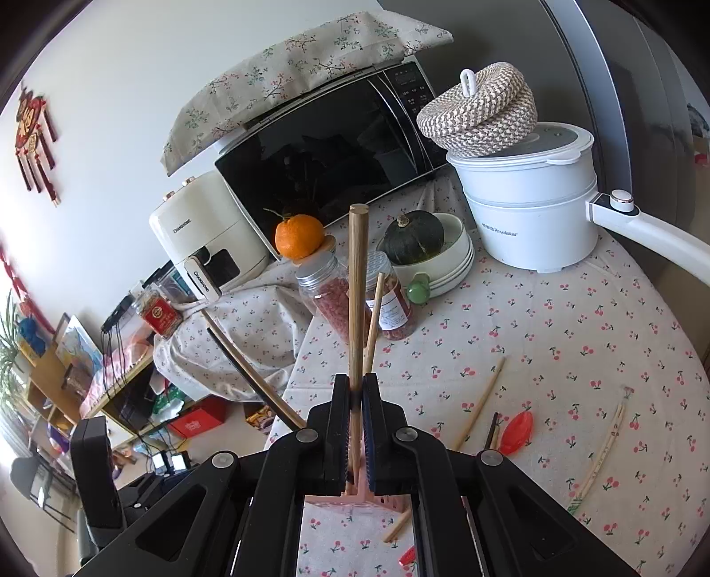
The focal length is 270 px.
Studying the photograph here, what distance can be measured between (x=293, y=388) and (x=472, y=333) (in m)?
0.28

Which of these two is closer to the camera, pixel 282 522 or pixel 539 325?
pixel 282 522

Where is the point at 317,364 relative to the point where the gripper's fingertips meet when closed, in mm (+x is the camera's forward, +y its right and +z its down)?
(304, -66, 47)

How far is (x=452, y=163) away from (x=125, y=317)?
1173 mm

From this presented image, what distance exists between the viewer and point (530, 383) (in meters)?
0.25

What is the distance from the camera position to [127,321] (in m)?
0.80

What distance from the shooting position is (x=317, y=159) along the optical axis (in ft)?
1.49

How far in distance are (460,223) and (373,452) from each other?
0.40 meters

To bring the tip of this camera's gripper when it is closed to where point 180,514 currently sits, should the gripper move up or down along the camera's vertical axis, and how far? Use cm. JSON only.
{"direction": "down", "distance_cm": 1.6}

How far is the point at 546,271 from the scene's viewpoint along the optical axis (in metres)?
0.33

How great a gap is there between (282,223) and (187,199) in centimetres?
28.4

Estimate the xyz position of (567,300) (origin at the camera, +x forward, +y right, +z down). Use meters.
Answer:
(0.283, 0.277, -0.016)

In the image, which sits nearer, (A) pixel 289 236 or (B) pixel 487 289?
(B) pixel 487 289

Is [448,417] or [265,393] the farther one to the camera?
[448,417]

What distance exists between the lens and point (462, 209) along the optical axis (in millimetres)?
588

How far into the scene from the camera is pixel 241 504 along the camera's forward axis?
0.200 ft

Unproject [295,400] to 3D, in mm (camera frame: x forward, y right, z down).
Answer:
(396, -95, 134)

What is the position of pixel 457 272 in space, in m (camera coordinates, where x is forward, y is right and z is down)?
(0.375, 0.145, -0.058)

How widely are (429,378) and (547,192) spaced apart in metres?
0.27

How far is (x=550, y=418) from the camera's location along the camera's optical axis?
20.6 centimetres

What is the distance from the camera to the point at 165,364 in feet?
2.04

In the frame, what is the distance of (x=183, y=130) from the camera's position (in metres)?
0.33

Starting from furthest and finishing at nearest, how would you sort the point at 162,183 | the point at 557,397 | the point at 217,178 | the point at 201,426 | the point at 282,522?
the point at 201,426
the point at 162,183
the point at 217,178
the point at 557,397
the point at 282,522

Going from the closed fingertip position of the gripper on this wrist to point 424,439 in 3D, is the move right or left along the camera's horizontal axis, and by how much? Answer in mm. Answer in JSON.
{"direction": "right", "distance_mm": 20}

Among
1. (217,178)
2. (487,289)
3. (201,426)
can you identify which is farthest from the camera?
(201,426)

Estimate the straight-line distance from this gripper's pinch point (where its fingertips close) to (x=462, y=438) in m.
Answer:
0.18

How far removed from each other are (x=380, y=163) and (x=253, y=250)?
353 mm
